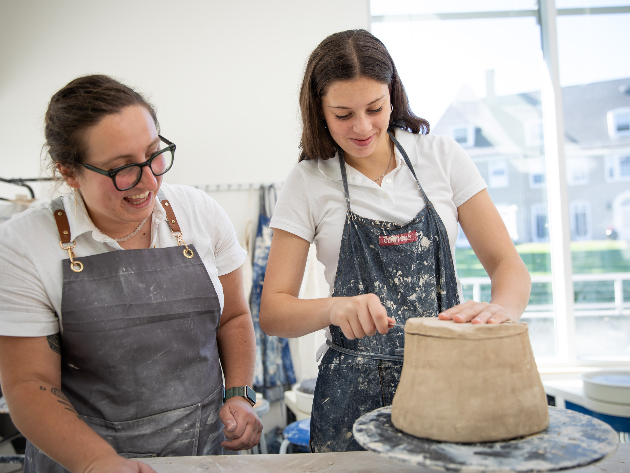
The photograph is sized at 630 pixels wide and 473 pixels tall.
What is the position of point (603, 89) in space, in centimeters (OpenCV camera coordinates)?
(208, -107, 334)

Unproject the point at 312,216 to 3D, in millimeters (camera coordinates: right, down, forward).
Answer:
(-6, -50, 1175)

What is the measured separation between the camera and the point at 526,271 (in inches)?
43.6

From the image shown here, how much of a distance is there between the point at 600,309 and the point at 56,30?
14.1 feet

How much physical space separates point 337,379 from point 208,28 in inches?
113

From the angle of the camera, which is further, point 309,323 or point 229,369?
point 229,369

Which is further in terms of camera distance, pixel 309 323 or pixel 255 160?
pixel 255 160

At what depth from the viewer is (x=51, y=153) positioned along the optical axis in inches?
41.9

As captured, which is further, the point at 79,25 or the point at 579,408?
the point at 79,25

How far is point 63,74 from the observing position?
3196mm

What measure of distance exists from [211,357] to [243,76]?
8.10 ft

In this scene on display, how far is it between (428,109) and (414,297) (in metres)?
2.68

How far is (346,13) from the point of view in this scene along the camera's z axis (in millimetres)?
3192

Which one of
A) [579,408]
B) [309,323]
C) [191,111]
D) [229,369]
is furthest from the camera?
[191,111]

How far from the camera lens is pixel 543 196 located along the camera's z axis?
11.1ft

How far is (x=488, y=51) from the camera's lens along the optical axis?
11.3 feet

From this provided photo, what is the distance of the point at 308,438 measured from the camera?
2176 mm

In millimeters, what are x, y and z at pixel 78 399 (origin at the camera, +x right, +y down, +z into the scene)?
(-545, 375, 1061)

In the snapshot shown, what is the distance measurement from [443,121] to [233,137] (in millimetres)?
1562

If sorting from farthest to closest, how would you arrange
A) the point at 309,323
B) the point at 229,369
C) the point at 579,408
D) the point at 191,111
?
the point at 191,111
the point at 579,408
the point at 229,369
the point at 309,323

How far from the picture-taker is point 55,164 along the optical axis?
1069mm

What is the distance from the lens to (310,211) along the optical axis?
1.17m

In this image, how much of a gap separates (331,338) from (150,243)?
0.52 metres
